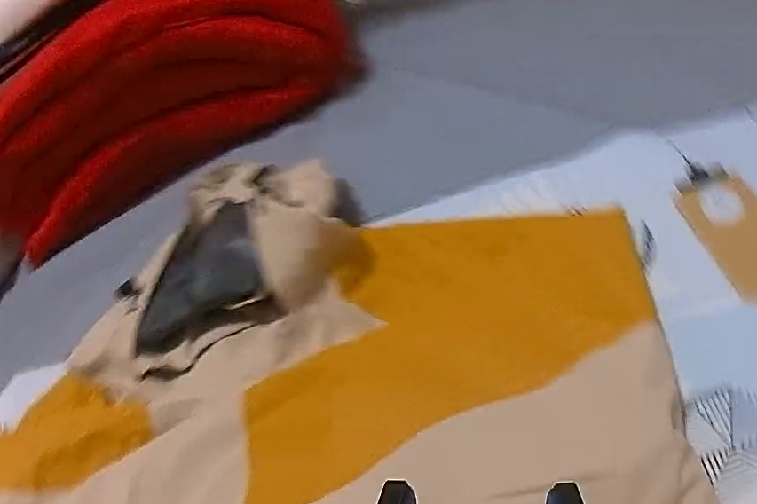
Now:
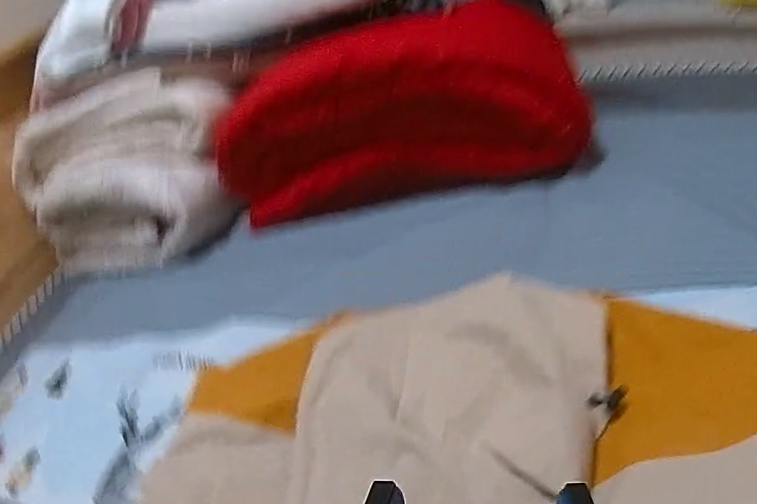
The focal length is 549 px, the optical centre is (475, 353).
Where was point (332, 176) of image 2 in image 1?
[86, 181]
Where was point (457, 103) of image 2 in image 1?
[187, 59]
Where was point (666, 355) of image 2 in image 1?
[454, 275]
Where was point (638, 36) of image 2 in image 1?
out of view
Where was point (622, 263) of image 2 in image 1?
[395, 179]
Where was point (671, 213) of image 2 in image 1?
[450, 109]
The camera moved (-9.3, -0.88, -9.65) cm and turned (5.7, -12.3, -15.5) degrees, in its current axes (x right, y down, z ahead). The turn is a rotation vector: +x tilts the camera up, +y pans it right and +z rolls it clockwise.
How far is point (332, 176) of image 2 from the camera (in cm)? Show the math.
Same point in image 1: (86, 181)
Lens distortion: too large to triangulate
Depth by eye ≈ 76.8 cm
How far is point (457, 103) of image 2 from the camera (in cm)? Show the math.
Same point in image 1: (187, 59)
Lens distortion: too large to triangulate
Depth by eye ≈ 66.5 cm
